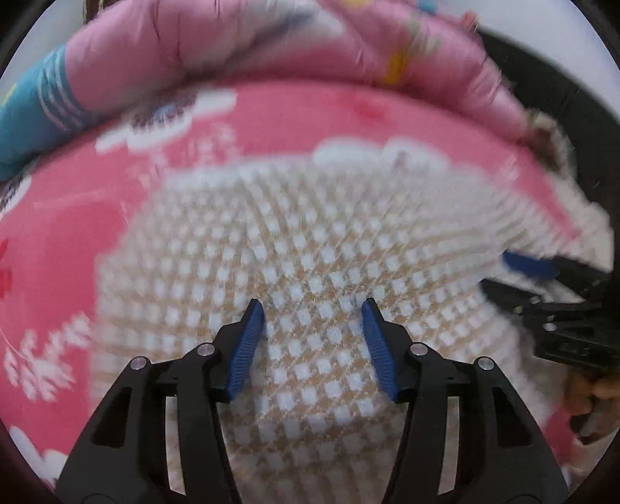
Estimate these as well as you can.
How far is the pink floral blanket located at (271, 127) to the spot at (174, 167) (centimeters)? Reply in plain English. The pink floral blanket located at (271, 127) and the spot at (174, 167) sit about 13.0 cm from each other.
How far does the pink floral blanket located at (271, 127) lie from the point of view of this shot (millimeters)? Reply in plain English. The pink floral blanket located at (271, 127) has a depth from the camera of 273 mm.
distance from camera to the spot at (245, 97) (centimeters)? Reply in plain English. The distance between the lens and the spot at (245, 97) is 31.9 cm.
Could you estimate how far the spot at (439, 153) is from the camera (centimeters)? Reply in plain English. The spot at (439, 153) lies at roughly 30.5 cm from the camera.
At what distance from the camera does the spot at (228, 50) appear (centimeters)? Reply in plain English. The distance from the camera to the spot at (228, 50) is 29.2 cm.
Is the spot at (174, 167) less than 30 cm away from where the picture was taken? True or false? True.
